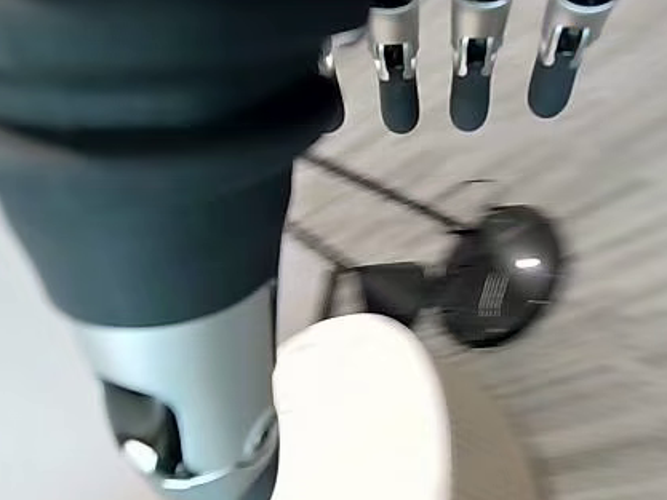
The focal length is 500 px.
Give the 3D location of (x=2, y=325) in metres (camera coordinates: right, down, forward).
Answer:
(-0.568, 0.128, 0.926)

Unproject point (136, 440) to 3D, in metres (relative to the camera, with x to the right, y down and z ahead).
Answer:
(-0.025, 0.025, 0.069)

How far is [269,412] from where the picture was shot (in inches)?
3.11

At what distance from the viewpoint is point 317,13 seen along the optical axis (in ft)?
0.169

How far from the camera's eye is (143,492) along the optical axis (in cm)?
94.1

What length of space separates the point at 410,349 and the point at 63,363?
647 mm

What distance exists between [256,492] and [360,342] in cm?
67.8

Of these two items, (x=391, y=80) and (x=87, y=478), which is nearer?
(x=391, y=80)

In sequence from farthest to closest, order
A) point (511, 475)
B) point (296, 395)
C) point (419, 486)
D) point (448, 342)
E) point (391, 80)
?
point (448, 342)
point (296, 395)
point (511, 475)
point (419, 486)
point (391, 80)

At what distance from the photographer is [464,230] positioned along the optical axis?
1.093 meters

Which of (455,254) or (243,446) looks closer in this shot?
(243,446)

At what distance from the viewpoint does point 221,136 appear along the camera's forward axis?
0.157 ft

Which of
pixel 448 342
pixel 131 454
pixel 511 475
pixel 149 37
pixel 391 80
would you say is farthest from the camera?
pixel 448 342

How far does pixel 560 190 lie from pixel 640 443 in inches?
19.67

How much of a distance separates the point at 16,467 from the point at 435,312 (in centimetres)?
75.6

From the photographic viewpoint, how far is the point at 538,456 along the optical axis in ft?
2.447

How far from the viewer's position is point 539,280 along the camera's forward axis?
2.878ft

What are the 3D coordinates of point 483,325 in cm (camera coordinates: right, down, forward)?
(28.0, 13.9, 92.1)

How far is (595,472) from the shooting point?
0.674m

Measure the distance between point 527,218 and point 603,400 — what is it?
385 mm

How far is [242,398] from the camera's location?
0.069m

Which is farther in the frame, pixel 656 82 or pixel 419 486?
pixel 656 82
